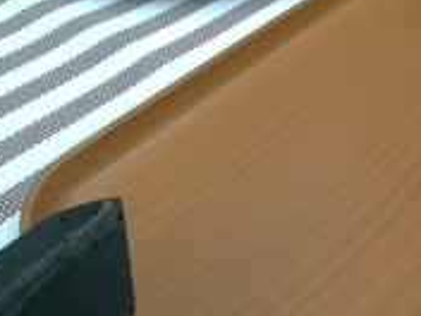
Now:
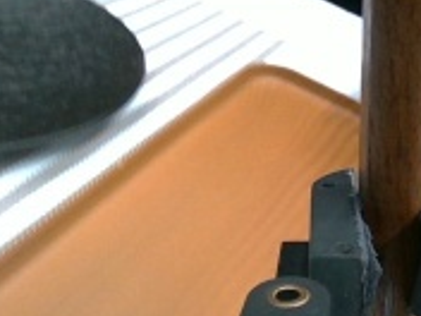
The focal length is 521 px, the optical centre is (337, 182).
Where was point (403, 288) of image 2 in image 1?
moved
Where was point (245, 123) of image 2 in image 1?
out of view
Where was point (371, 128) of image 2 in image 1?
moved
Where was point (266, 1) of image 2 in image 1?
out of view
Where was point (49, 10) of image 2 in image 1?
out of view
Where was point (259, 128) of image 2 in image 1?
out of view
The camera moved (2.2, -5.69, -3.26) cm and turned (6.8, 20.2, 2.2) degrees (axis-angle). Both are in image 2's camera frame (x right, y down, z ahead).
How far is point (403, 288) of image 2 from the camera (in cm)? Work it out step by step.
Same point in image 1: it moved, so can't triangulate
Depth by eye ~ 9.9 cm
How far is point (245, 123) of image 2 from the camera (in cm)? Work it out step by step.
Same point in image 1: out of view, so can't triangulate
Depth by eye ~ 37.7 cm
